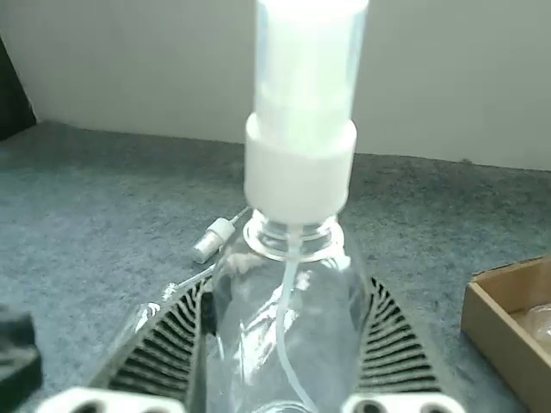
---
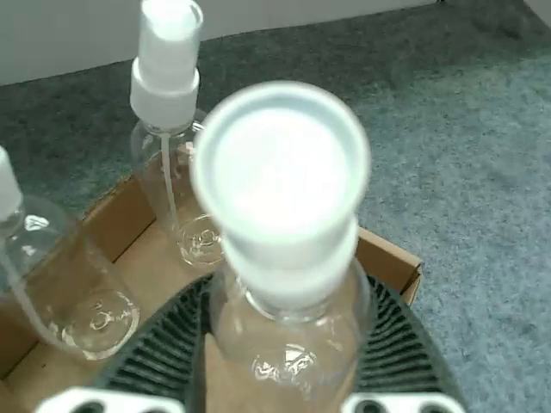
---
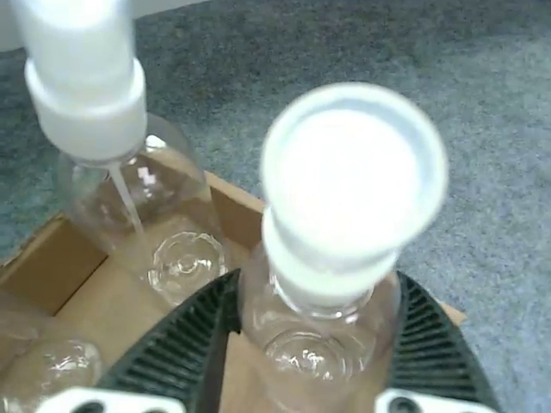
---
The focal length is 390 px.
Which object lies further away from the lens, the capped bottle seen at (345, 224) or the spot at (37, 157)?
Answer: The spot at (37, 157).
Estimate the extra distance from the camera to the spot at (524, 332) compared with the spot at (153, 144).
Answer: About 72mm.
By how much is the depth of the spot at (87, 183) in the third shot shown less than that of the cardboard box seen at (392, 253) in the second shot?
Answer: 85mm.
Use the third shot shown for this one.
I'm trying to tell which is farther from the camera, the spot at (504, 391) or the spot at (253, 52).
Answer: The spot at (253, 52).
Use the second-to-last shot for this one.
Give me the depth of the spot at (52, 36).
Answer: About 297mm.
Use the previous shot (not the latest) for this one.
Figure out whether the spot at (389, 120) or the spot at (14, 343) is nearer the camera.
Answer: The spot at (14, 343).
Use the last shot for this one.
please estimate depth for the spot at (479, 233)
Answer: About 200mm.
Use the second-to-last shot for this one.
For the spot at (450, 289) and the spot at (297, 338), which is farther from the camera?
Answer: The spot at (450, 289).
